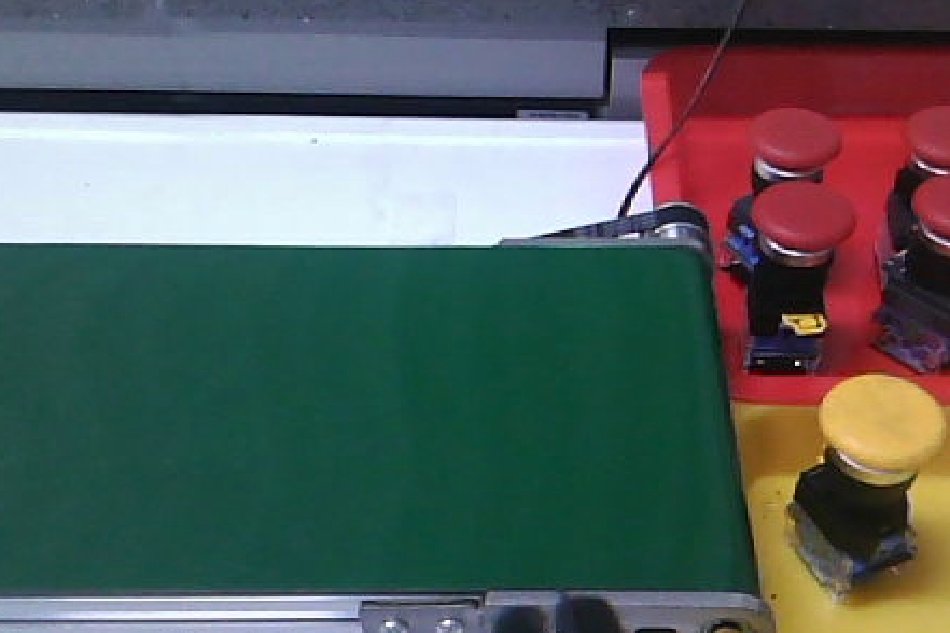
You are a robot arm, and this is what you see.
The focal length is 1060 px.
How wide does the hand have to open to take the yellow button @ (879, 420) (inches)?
1.5 in
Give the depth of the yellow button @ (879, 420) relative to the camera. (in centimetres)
32.3 cm
